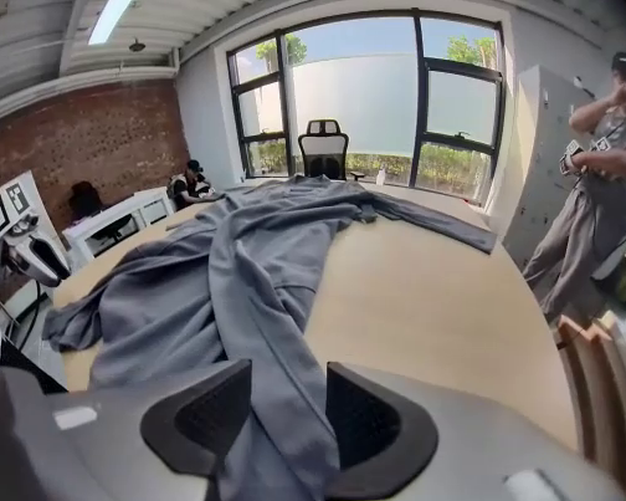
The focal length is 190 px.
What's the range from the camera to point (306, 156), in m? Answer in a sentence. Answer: The camera sees point (306, 156) at a depth of 1.86 metres.
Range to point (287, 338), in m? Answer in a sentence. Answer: Point (287, 338) appears at a camera distance of 0.16 metres.
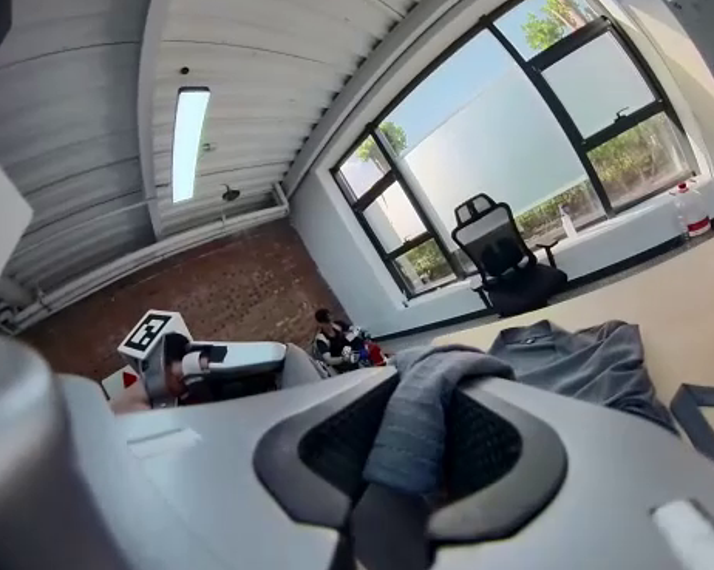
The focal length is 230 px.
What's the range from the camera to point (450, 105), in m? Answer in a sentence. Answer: The camera sees point (450, 105) at a depth of 1.70 metres.
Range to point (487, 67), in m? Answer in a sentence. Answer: Point (487, 67) appears at a camera distance of 1.29 metres.
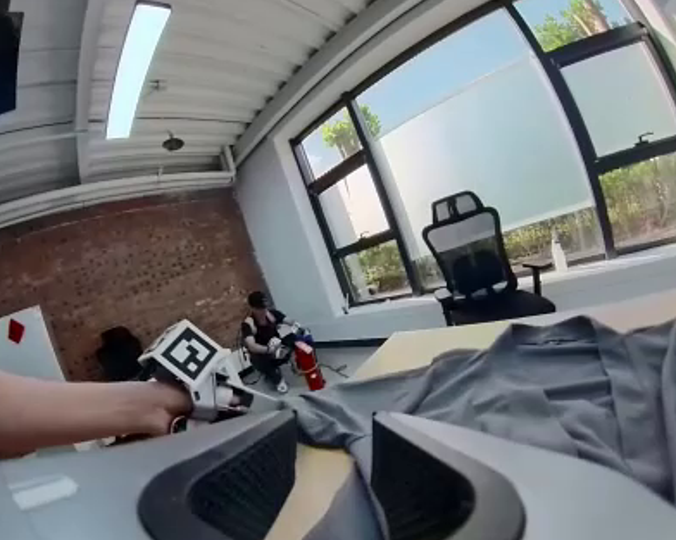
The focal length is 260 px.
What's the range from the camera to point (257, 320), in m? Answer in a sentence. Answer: The camera sees point (257, 320) at a depth of 2.14 metres.
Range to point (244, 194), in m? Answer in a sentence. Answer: Point (244, 194) appears at a camera distance of 3.32 metres.
